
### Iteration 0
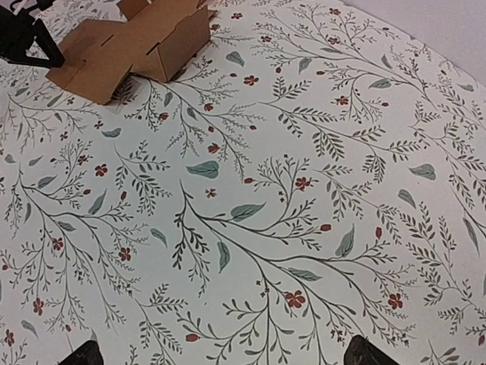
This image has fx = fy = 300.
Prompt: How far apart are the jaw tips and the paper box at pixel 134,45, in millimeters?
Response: about 437 millimeters


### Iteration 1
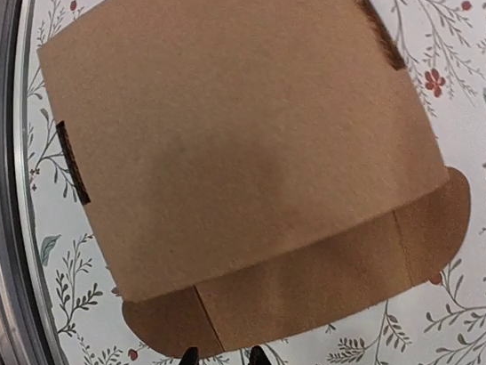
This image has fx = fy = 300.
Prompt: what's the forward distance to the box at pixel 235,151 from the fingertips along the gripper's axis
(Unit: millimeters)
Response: about 18 millimeters

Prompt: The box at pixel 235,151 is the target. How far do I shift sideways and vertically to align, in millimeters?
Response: right by 3 millimeters, up by 65 millimeters

